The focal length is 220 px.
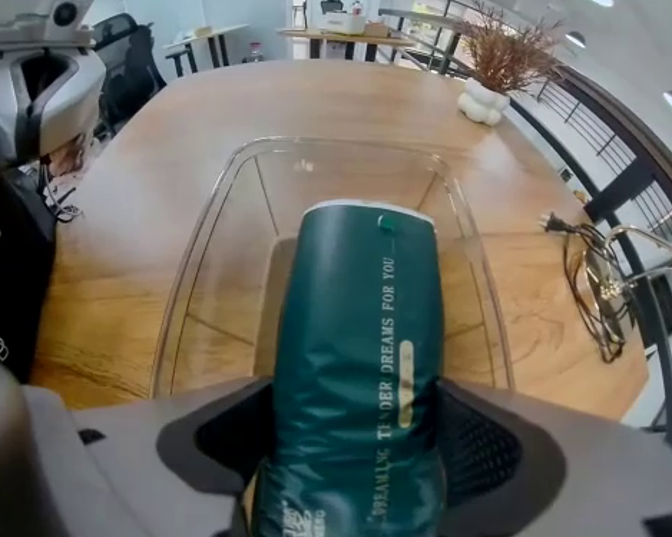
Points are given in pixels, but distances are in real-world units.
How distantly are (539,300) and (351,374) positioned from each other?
26.5 centimetres

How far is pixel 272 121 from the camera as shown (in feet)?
1.084

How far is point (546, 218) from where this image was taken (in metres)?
0.264

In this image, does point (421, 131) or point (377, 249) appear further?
point (421, 131)

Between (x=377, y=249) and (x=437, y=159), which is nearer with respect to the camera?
(x=377, y=249)

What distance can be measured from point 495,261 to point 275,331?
249 millimetres

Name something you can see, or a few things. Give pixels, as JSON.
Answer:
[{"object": "clear holder", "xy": [219, 244]}]

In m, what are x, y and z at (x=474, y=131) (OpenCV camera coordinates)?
(0.293, -0.299, 0.368)

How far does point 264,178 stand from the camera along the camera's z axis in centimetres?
25.9

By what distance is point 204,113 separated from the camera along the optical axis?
14.08 inches

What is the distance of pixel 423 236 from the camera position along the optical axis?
0.111m

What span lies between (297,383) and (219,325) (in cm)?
12.7

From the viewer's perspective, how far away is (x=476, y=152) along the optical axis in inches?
12.77

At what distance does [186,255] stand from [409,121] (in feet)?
1.385

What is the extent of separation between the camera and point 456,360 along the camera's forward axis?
0.559 ft

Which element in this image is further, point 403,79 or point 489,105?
point 403,79

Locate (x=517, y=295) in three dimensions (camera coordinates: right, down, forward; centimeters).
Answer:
(20.6, 3.0, 19.8)

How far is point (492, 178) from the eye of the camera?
293mm
